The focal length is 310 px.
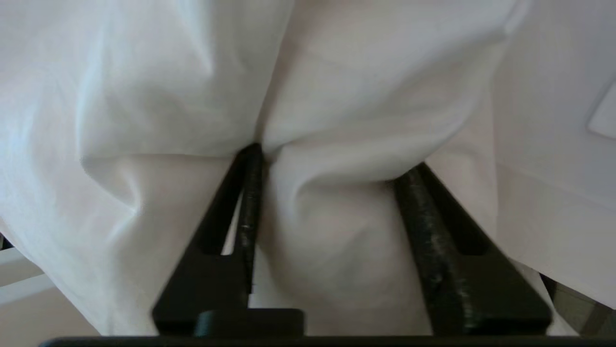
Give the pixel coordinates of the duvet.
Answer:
[337,232]

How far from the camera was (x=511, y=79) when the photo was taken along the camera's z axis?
143mm

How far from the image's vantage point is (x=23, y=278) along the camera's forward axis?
382mm
